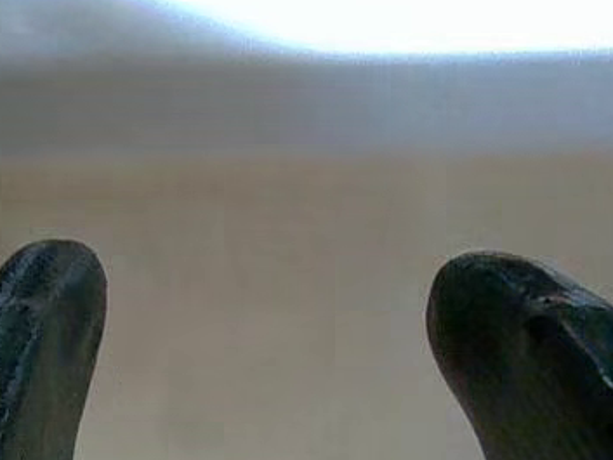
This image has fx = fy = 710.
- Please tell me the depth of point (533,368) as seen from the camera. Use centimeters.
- About 7.9 cm from the camera.
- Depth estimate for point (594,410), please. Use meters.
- Somewhere near 0.069 m.
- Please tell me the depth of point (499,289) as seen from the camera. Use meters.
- Estimated at 0.088 m.
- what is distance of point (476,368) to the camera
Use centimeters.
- It's about 9.4 cm away.
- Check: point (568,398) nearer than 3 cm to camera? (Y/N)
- N.
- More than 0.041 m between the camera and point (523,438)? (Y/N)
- Y.
